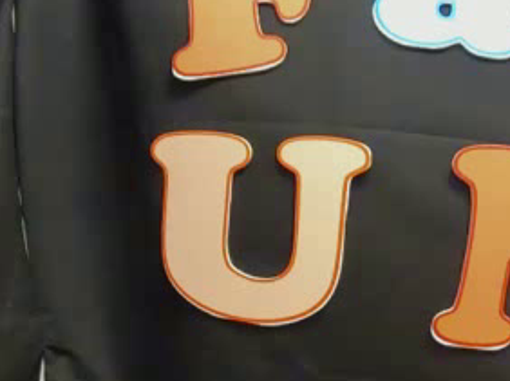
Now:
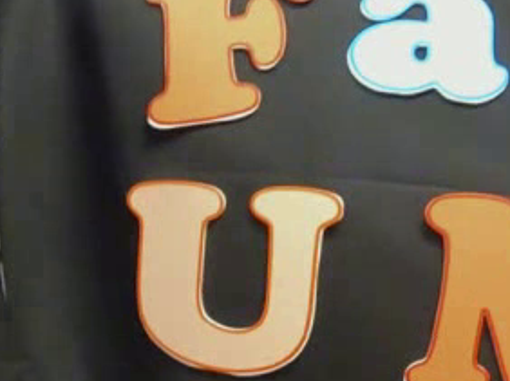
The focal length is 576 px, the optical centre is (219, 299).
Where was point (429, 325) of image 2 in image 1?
[457, 275]
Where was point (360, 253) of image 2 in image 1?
[387, 203]
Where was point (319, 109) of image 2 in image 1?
[345, 62]
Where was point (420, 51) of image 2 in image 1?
[445, 8]
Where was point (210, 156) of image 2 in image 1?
[235, 107]
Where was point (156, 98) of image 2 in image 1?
[180, 50]
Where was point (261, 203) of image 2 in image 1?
[288, 152]
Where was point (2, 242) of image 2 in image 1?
[24, 197]
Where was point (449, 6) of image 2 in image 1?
out of view
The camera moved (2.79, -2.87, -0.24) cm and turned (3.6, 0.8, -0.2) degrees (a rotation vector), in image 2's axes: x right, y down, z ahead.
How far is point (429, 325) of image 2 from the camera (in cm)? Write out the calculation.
Same point in image 1: (457, 275)
Lens distortion: too large to triangulate
Depth ≈ 75.6 cm
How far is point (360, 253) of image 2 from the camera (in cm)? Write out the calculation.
Same point in image 1: (387, 203)
Lens distortion: too large to triangulate
Depth ≈ 77.6 cm
